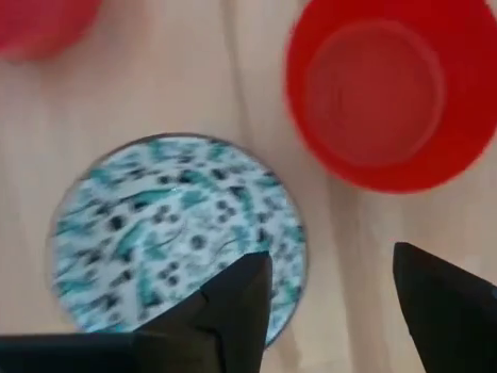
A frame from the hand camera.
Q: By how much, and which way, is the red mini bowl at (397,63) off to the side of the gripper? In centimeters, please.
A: 5.3 centimeters to the right.
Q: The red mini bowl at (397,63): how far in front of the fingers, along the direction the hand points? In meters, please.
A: 0.139 meters.
